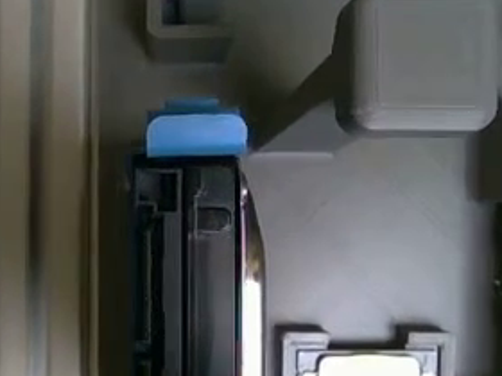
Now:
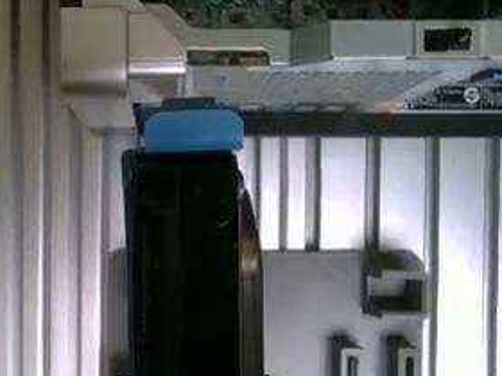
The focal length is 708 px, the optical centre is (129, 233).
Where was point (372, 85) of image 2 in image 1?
out of view
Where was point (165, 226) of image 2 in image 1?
moved
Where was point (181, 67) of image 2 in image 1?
out of view
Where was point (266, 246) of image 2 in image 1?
out of view
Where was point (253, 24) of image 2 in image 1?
out of view
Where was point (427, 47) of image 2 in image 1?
out of view
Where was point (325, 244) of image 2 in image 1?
out of view
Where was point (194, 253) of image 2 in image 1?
moved
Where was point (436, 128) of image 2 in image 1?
out of view
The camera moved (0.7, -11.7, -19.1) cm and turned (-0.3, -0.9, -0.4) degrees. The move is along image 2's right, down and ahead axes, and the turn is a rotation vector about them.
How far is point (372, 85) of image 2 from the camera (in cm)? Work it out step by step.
Same point in image 1: out of view, so can't triangulate
Depth by eye ≈ 35.6 cm
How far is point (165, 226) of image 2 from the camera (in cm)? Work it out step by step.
Same point in image 1: it moved, so can't triangulate
Depth by eye ≈ 12.3 cm
